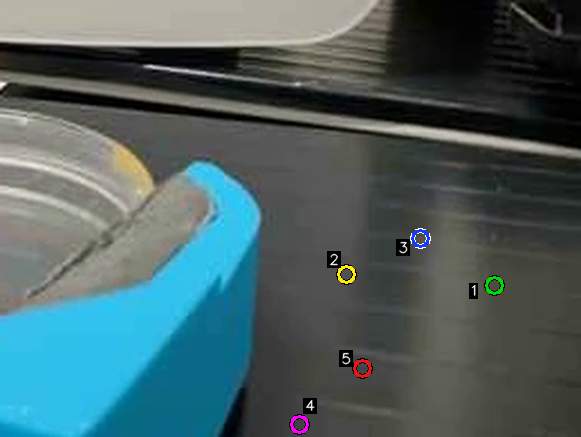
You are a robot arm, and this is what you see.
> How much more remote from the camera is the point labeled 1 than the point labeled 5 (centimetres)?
2.9 centimetres
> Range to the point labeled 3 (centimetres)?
21.6 centimetres
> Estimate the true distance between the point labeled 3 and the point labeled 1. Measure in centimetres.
1.9 centimetres
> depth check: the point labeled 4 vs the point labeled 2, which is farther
The point labeled 2
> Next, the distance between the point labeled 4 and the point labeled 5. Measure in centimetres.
1.9 centimetres
